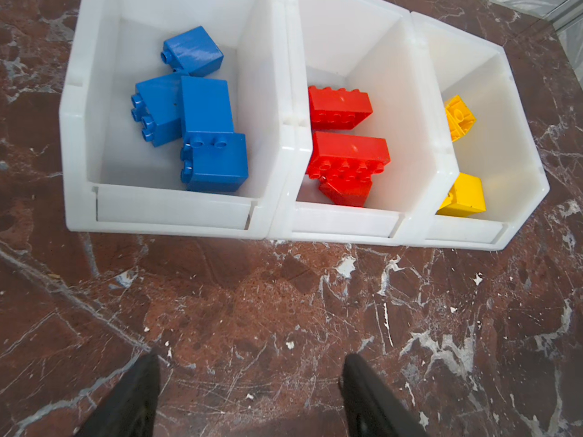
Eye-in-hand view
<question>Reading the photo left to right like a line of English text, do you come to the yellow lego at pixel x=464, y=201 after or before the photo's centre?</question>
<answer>After.</answer>
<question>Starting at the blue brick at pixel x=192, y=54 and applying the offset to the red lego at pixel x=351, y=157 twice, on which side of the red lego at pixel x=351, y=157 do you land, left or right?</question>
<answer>Right.</answer>
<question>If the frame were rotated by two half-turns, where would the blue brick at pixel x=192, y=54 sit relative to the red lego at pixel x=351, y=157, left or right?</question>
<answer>Left.</answer>
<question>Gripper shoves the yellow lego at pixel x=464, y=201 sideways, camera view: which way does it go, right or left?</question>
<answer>Right.</answer>
